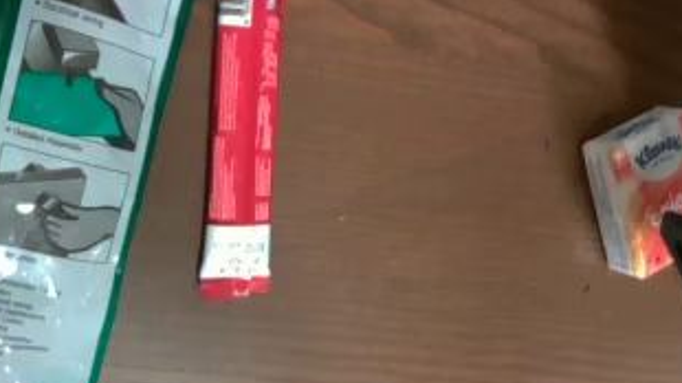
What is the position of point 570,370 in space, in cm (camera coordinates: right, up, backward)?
(12.7, -10.1, -40.8)

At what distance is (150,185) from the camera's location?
0.300 metres

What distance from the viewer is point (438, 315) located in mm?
368

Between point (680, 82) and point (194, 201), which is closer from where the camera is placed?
point (194, 201)

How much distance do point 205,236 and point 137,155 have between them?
47 mm

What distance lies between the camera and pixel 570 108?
0.383 m

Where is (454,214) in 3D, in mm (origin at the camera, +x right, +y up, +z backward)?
(55, -12, -363)

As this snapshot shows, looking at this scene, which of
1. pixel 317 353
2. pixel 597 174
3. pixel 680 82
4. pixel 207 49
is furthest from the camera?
pixel 680 82

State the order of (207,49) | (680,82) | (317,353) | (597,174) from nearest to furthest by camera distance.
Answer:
(207,49)
(317,353)
(597,174)
(680,82)

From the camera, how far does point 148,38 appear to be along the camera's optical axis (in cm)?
28.2

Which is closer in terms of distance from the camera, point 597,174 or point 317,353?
point 317,353

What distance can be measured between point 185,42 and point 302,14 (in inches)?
2.12

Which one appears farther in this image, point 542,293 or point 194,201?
point 542,293

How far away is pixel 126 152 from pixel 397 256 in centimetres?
14.2

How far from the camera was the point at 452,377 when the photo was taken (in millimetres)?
376

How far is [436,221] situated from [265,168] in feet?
0.316

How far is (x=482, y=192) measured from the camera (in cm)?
36.8

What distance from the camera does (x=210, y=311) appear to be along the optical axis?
1.046ft

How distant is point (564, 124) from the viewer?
0.382 meters

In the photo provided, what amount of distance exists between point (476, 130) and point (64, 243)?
20.2cm

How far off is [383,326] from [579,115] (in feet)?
0.486

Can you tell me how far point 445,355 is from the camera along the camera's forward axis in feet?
1.225

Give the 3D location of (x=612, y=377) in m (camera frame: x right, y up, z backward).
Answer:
(0.154, -0.108, -0.421)
